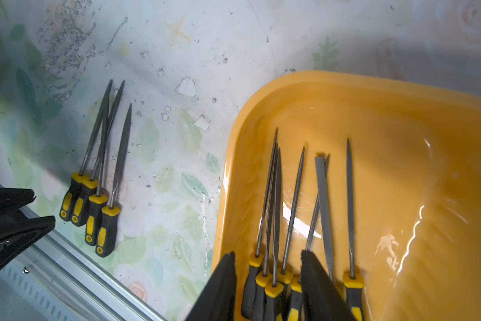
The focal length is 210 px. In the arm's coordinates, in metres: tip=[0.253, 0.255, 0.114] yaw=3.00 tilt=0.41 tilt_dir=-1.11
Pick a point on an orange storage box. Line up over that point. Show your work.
Orange storage box: pixel (413, 175)
Going straight down, the gripper lands at: (289, 186)
Error right in the picture ≈ 0.100 m
Error up in the picture ≈ 0.017 m
Picture right, in the arm's axes = (cos(yaw), sin(yaw)) = (cos(3.00), sin(3.00)) = (-0.990, 0.141)
Picture up, in the arm's axes = (-sin(yaw), cos(yaw)) = (-0.141, -0.990)
Move = error right * picture right + error up * picture up = 0.100 * (-0.990, 0.141) + 0.017 * (-0.141, -0.990) = (-0.101, -0.003) m
Goal = tip + move = (0.253, 0.255) + (-0.101, -0.003) = (0.152, 0.252) m
Distance to move = sqrt((-0.101)^2 + (-0.003)^2) = 0.101 m
Lined up already (within 0.02 m)? 0.101 >= 0.02, so no
